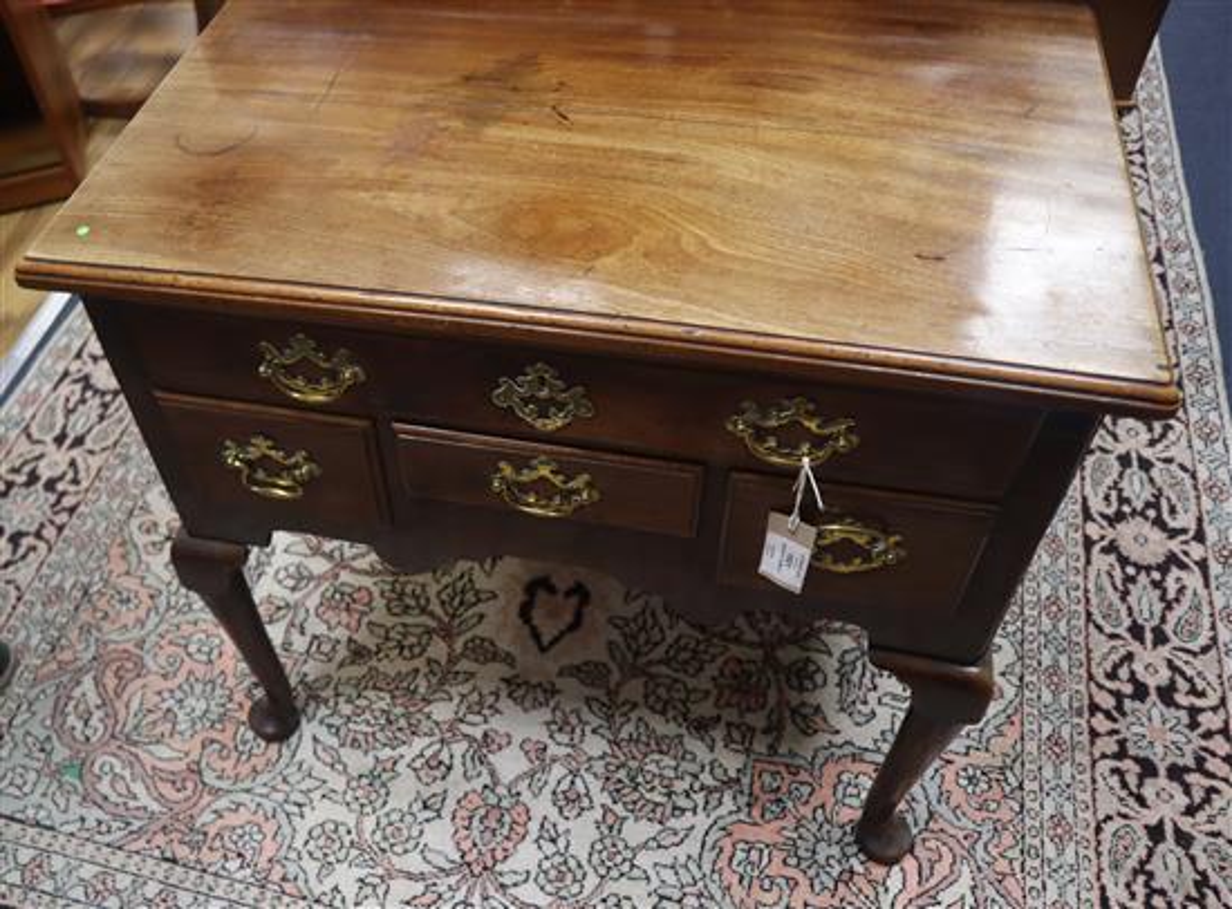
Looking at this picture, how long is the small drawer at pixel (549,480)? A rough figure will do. 9 inches
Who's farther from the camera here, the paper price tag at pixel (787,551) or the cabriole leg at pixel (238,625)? the cabriole leg
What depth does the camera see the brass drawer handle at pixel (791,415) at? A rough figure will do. 44 inches
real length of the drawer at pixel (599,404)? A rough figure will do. 25 inches
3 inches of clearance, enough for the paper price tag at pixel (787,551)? yes
